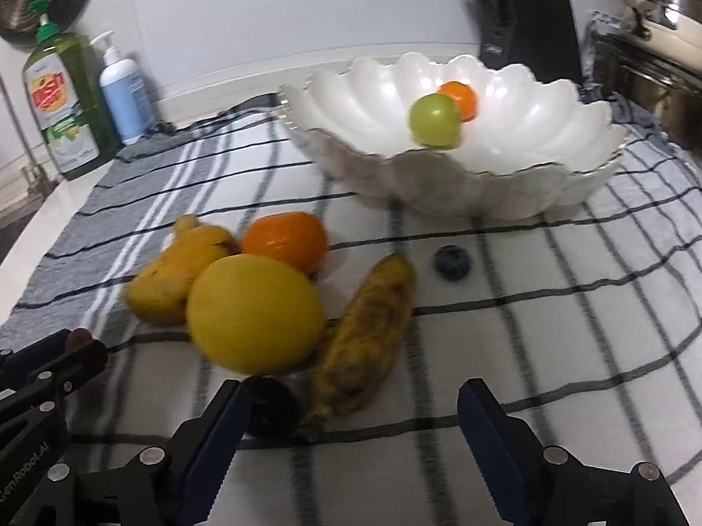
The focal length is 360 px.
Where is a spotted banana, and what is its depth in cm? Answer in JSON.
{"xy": [365, 337], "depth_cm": 14.7}
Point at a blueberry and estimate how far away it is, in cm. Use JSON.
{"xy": [453, 262], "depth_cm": 18.9}
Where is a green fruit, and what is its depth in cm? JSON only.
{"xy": [435, 119], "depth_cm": 26.6}
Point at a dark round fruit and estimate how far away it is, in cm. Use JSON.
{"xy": [271, 406], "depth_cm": 13.4}
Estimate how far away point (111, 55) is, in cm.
32.7
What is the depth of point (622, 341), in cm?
15.5
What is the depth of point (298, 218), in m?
0.187
